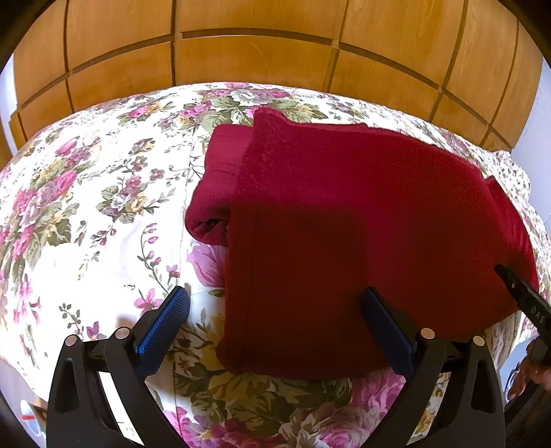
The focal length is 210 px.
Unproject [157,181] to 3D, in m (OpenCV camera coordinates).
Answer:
(-0.106, -0.044, 0.167)

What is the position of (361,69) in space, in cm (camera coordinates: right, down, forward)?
(22.3, -41.5, 40.1)

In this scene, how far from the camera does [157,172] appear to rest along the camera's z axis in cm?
17.5

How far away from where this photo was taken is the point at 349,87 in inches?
17.53

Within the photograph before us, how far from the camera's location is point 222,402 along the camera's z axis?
7.5 cm

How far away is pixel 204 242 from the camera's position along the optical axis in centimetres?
12.6

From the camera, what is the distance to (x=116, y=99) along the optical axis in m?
0.348

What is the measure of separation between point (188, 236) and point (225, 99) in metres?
0.263

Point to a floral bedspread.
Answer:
(85,207)

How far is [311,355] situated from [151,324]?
0.236 ft

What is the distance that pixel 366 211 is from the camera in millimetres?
129

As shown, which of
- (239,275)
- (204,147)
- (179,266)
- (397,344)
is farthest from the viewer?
(204,147)

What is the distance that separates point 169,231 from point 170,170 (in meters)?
0.080

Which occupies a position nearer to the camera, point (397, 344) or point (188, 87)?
point (397, 344)

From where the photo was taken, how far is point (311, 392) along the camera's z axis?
82mm

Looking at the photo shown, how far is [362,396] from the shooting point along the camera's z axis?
0.262 ft

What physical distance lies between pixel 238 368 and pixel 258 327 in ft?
0.078

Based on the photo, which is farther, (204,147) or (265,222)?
(204,147)
